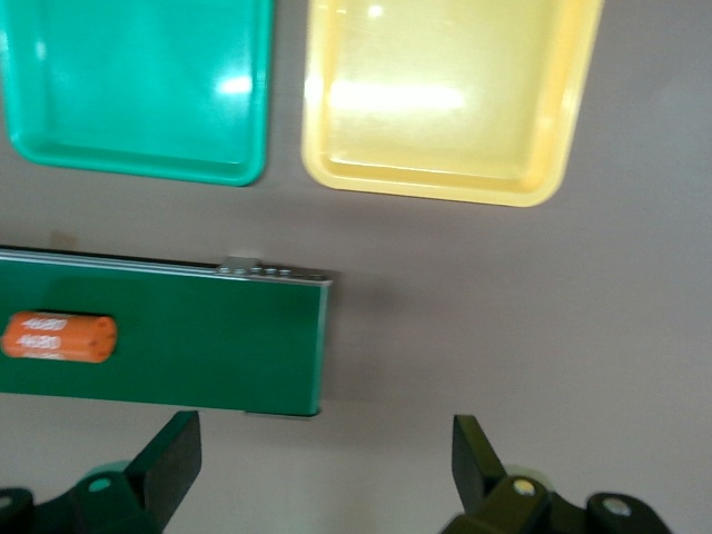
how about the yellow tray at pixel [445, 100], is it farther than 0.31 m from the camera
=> yes
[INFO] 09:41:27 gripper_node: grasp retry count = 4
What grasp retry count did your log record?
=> 4
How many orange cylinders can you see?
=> One
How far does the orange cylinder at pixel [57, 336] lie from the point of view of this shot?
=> about 0.388 m
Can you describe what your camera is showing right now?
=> A green tray and a yellow tray sit at the top of the view, both partly cut off by the edge. Below them on the left is a dark green rectangular object with a metallic edge, with an orange cylinder bearing white print on it. My two black gripper fingers show at the bottom, and the right side of the grey surface is mostly empty.
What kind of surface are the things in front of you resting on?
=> A plain grey surface
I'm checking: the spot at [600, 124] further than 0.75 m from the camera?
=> no
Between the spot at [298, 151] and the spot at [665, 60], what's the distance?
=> about 0.385 m
